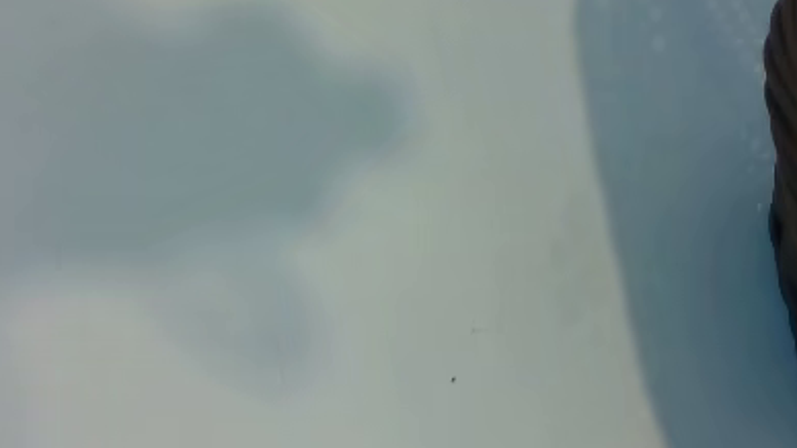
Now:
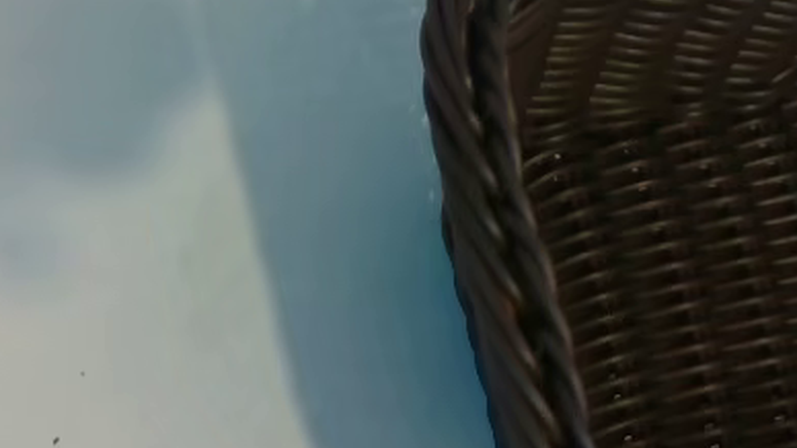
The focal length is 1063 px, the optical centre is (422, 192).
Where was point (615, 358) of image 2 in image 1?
out of view
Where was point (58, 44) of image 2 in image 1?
[471, 78]
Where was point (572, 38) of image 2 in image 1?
out of view
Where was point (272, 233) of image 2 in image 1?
[625, 226]
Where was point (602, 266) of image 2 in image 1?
out of view
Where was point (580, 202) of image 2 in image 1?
out of view
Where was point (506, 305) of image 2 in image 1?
out of view
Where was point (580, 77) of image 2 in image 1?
out of view
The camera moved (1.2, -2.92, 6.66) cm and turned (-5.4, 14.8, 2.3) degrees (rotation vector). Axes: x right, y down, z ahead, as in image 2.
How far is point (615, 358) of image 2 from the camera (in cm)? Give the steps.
In image 1: out of view, so can't triangulate
Depth by eye ≈ 24.9 cm
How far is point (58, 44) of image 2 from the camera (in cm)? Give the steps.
In image 1: (471, 78)
Lens distortion: small
Corrected for the turn = (471, 78) rotated by (5.4, -14.8, -2.3) degrees = (184, -25)
Parallax in x = 184 - 58 = 126 px
Pixels from centre = 184 - 422 = -238 px
Depth = (focal length × move right - pixels from centre × move ahead) / parallax = (1063 × 1.2 - (-238) × 6.66) / 126 = (1275.6 - (-1585.08)) / 126 = 2860.68 / 126 = 22.7 cm
